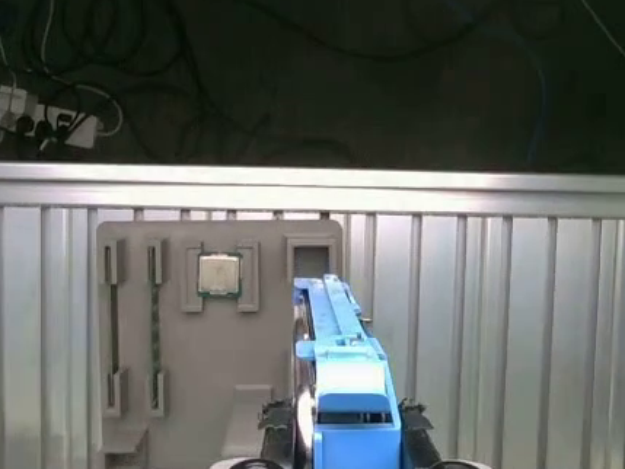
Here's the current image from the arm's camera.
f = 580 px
Give me the depth of the surface at (x=182, y=28).
A. 0.83m
B. 1.23m
=> B. 1.23m
Which is further into the scene, the surface at (x=174, y=114) or the ribbed metal table at (x=565, y=343)?
A. the ribbed metal table at (x=565, y=343)
B. the surface at (x=174, y=114)
=> B. the surface at (x=174, y=114)
how much deeper in the frame is the surface at (x=362, y=127) than the surface at (x=117, y=370)
A. 0.78m
B. 1.19m
=> A. 0.78m
Depth estimate for the surface at (x=391, y=98), please.
A. 5.04m
B. 2.52m
C. 1.26m
=> C. 1.26m
How far do you reckon the surface at (x=155, y=321) is from the grey fixture plate at (x=219, y=363)?
A. 0.14m
B. 0.07m
C. 0.31m
D. 0.66m
=> B. 0.07m
In three-dimensional space, how far apart are the surface at (x=67, y=48) and the ribbed metal table at (x=565, y=343)?
A. 1.68m
B. 0.81m
C. 1.17m
=> C. 1.17m
